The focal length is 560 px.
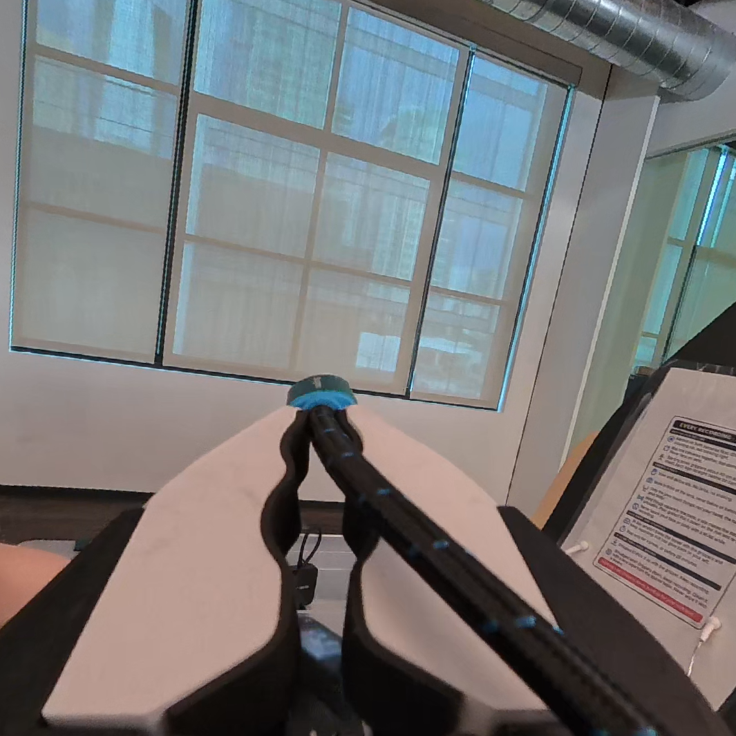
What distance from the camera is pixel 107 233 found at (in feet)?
9.370

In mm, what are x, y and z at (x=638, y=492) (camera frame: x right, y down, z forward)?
(279, 139, 593)

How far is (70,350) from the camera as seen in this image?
2.811m

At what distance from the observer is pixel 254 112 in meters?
3.103

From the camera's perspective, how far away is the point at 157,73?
289.2cm

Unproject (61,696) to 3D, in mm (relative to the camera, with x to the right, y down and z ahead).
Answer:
(-36, 39, 58)

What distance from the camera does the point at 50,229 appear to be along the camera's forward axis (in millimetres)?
2749

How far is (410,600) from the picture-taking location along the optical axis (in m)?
0.075

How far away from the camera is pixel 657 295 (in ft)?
14.269

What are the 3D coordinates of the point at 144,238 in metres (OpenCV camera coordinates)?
(-1.180, -0.624, 2.927)

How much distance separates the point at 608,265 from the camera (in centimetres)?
357.0

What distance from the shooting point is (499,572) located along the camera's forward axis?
0.080m
